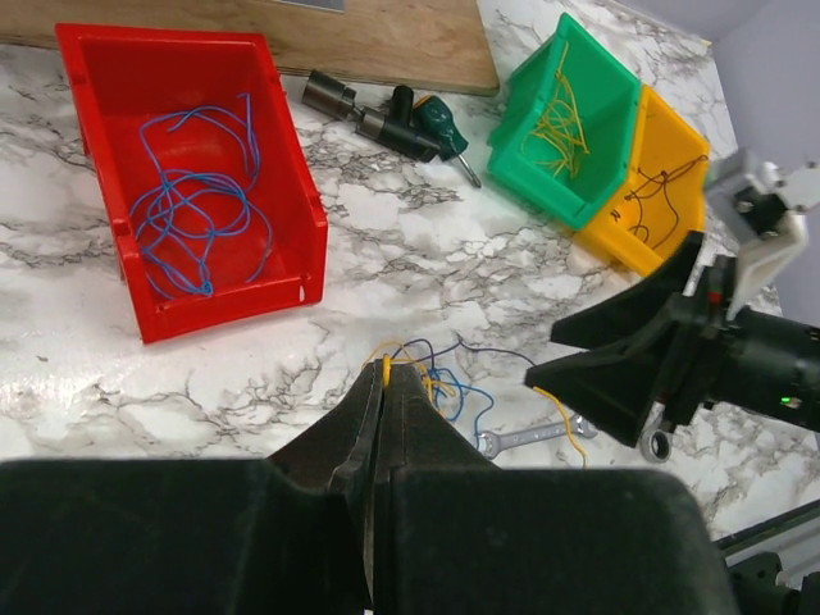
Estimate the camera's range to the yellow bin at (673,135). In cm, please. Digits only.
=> 57.1
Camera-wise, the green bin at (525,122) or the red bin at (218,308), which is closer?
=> red bin
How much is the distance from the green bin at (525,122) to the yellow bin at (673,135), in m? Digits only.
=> 0.230
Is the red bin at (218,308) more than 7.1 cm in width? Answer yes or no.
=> Yes.
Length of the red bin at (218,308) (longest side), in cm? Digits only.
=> 18.1
